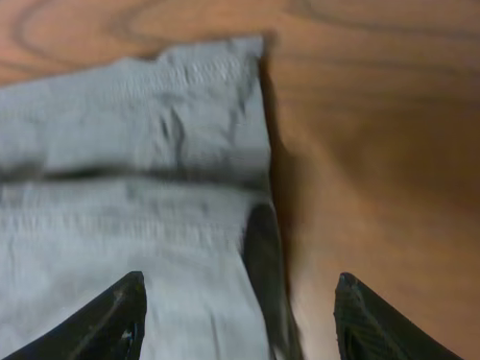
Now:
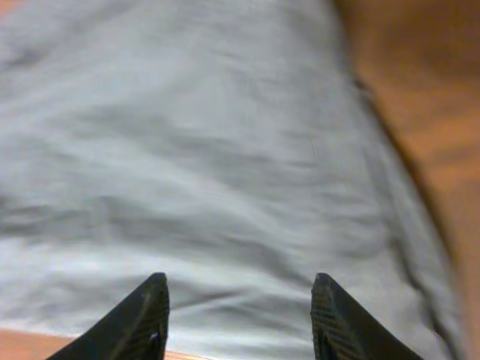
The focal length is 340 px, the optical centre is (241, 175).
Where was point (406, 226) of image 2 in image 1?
out of view
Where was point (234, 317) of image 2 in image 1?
out of view
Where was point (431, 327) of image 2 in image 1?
out of view
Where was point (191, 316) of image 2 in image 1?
out of view
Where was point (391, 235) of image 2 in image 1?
out of view
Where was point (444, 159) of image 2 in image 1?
out of view
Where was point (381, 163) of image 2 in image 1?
out of view
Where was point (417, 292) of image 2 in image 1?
out of view
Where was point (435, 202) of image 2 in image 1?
out of view
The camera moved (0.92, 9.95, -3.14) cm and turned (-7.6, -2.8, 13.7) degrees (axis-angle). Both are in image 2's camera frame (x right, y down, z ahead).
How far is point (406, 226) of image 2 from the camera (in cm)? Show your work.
Match in image 1: out of view, so can't triangulate
Depth ≈ 20.9 cm
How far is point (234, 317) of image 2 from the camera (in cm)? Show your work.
Match in image 1: out of view, so can't triangulate
Depth ≈ 25.8 cm
